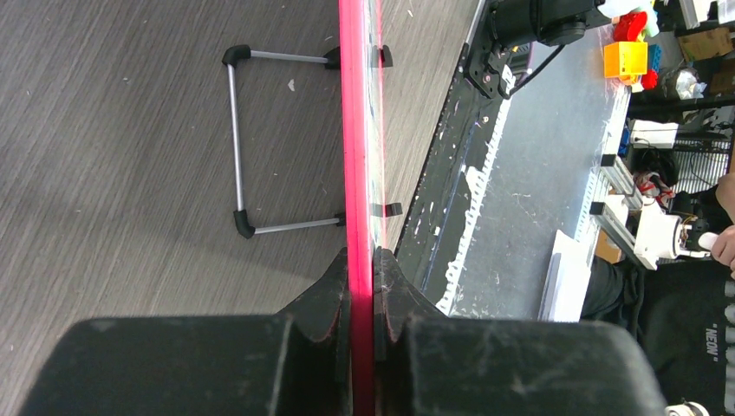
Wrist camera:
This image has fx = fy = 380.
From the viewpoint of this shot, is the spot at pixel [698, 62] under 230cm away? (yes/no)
no
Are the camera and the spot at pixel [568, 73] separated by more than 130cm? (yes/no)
no
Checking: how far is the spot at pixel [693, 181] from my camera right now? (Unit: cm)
approximately 293.3cm
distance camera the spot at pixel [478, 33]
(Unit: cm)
approximately 49.9cm
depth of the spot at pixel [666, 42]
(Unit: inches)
approximately 141.0in
